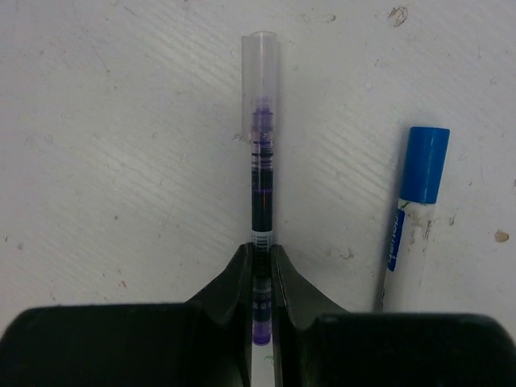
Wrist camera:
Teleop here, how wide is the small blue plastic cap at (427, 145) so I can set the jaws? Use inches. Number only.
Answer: 0.6
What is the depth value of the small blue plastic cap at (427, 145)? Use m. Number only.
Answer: 0.126
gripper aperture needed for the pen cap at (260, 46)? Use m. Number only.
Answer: 0.015
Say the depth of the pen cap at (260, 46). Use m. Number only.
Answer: 0.128
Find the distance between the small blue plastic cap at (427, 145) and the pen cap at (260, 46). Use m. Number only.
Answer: 0.078
